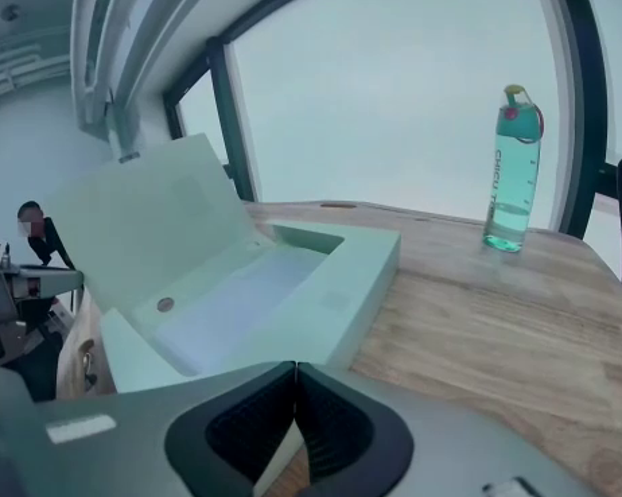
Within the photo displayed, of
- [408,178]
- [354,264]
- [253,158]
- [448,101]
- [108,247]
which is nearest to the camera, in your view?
[354,264]

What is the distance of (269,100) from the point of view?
0.973m

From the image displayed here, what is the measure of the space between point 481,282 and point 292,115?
3.502 feet

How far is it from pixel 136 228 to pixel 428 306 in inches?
17.22

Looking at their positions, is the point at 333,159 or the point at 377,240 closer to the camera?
the point at 377,240

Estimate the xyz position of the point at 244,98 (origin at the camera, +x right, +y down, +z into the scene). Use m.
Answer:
(-0.396, -0.934, 1.067)

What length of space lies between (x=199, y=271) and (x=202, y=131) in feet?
5.280

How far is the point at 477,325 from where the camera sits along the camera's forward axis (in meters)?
0.173

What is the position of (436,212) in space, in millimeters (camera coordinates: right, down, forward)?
(505, -150, 748)

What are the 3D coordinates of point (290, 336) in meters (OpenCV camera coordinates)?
(-0.014, 0.061, 0.132)

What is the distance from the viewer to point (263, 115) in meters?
1.044

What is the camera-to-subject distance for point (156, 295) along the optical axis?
10.65 inches

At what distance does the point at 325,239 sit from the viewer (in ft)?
0.957

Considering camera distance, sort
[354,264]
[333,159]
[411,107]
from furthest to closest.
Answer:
[333,159], [411,107], [354,264]

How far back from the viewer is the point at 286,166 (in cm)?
112.2

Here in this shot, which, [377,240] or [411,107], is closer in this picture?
[377,240]

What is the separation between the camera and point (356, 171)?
0.889 m

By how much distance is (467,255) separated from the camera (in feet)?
0.959

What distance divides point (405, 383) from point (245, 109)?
1.453 metres

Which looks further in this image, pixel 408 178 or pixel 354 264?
pixel 408 178

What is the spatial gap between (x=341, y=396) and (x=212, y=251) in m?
0.352

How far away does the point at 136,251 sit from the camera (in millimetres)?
262

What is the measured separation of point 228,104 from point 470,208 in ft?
4.541
